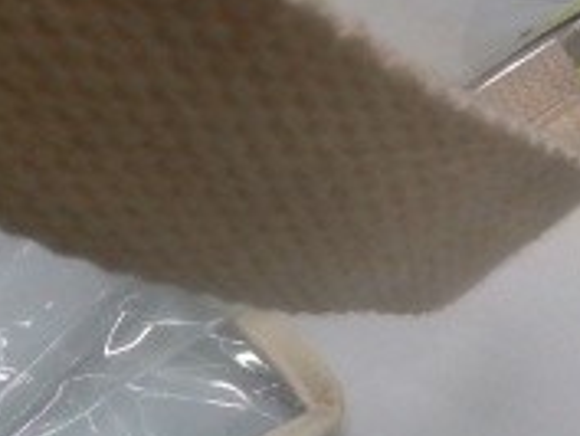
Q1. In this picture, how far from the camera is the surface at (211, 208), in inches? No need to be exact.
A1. 2 inches

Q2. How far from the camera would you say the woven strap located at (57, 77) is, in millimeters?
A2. 40 millimeters

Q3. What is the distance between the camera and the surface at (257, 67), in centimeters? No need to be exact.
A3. 4 centimeters

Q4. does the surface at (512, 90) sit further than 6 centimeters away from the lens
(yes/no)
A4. yes

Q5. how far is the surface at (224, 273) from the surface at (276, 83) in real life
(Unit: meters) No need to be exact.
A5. 0.02 meters

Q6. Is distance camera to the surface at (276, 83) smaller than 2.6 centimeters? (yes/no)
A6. no

